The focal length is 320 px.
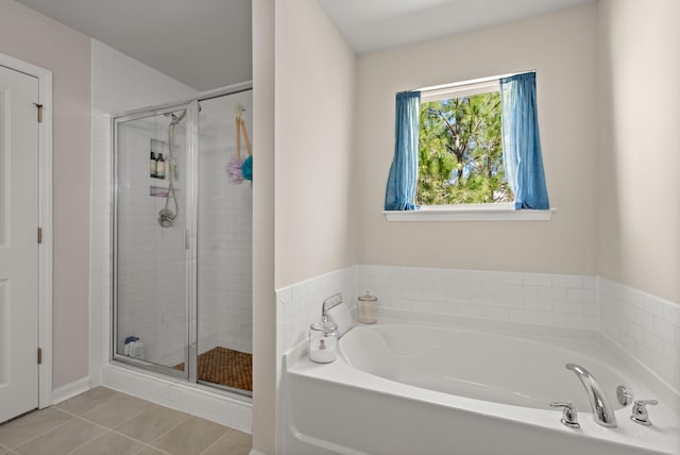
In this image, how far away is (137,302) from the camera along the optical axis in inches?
98.8

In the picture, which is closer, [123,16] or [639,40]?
[639,40]

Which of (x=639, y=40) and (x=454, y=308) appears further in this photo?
(x=454, y=308)

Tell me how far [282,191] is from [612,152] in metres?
1.81

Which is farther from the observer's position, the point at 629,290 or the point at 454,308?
the point at 454,308

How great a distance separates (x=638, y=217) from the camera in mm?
1539

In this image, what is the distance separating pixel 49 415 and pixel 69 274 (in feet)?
2.86

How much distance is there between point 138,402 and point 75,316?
0.76 m

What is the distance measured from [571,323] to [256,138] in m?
2.16

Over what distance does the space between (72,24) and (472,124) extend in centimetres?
288

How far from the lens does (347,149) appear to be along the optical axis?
2.40 metres

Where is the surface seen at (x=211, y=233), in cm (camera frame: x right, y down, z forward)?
(-94, 4, 238)

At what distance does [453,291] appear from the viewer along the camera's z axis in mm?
2297

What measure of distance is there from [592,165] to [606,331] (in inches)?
38.7

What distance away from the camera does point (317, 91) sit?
6.46 ft

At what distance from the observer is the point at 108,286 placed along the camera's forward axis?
8.18 ft

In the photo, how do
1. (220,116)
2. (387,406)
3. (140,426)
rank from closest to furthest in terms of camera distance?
(387,406) → (140,426) → (220,116)

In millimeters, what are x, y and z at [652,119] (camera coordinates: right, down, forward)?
(1373, -473, 1426)

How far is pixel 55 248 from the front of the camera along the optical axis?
2.18m

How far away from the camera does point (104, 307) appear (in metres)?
2.47

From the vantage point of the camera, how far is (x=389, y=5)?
1.97 metres

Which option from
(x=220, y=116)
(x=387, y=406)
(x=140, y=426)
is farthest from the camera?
(x=220, y=116)

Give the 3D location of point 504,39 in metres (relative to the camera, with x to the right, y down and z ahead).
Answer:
(1.09, -1.25, 2.16)
